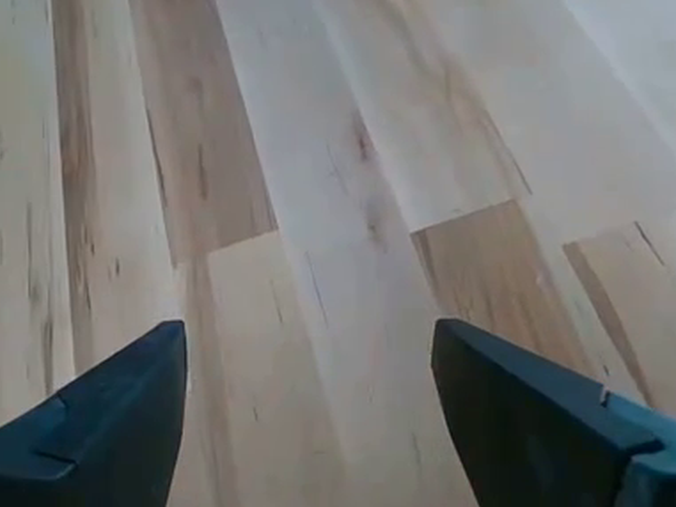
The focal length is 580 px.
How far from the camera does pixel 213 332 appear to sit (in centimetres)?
20.2

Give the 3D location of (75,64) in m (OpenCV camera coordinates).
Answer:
(-0.131, -0.095, 0.271)

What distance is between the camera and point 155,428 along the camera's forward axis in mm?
81

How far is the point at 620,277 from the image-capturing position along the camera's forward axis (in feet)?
0.623

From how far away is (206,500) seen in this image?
179 millimetres

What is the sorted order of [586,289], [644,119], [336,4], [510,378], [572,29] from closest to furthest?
[510,378], [586,289], [644,119], [572,29], [336,4]

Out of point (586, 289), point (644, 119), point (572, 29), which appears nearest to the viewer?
point (586, 289)

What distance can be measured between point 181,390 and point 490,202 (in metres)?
0.142

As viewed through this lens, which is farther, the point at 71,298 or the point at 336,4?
the point at 336,4

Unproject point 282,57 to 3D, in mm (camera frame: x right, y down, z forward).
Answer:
(-25, -86, 251)

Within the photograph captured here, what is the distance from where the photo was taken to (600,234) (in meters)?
0.196

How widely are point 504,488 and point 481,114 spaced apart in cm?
16.4

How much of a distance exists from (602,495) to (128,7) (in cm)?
29.7

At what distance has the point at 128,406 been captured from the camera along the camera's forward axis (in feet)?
0.229

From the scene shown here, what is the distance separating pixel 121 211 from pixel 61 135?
59 mm

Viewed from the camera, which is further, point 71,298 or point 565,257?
point 71,298

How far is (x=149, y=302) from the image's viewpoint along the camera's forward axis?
210mm

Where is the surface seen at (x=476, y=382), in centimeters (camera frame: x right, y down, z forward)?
(2.1, 2.0, 9.2)

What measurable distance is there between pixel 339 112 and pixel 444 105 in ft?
0.133

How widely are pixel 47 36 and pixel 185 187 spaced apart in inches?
5.41

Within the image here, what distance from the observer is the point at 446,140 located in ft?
0.722

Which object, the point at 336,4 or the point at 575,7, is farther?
the point at 336,4

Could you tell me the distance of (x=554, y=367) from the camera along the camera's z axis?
89mm
